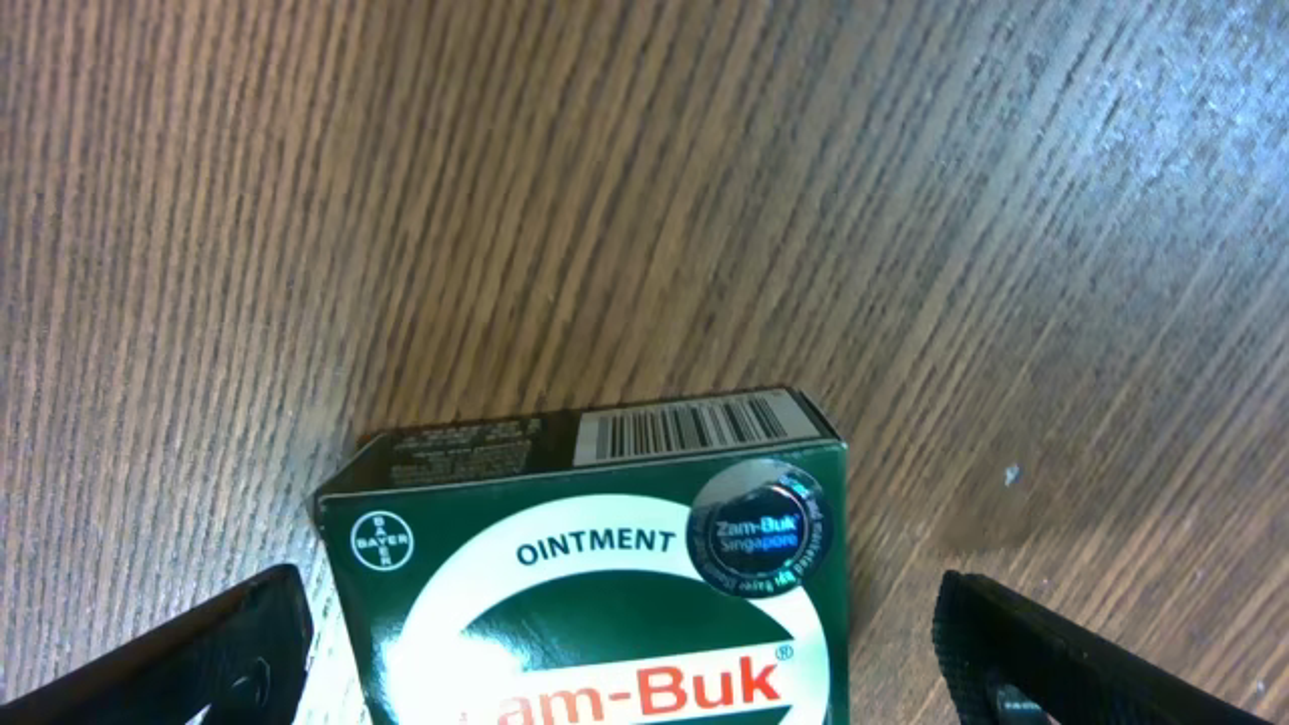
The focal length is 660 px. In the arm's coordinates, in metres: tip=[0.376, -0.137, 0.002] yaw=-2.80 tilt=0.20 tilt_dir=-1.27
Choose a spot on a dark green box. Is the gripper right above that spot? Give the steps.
Dark green box: pixel (589, 556)
Where the gripper would land: (637, 599)
Error right in the image ≈ -0.006 m
Error up in the image ≈ 0.014 m
Image right, in the arm's axes = (cos(yaw), sin(yaw)) = (cos(-2.80), sin(-2.80)) = (-0.942, -0.335)
Image up, in the arm's axes = (-sin(yaw), cos(yaw)) = (0.335, -0.942)
Move = error right · image right + error up · image up = -0.006 · (-0.942, -0.335) + 0.014 · (0.335, -0.942) = (0.010, -0.011) m
Goal = tip + move = (0.376, -0.137) + (0.010, -0.011) = (0.386, -0.148) m
Distance to move = √(0.010² + (-0.011)²) = 0.015 m
Lined up (within 0.02 m)? 0.015 < 0.02, so yes
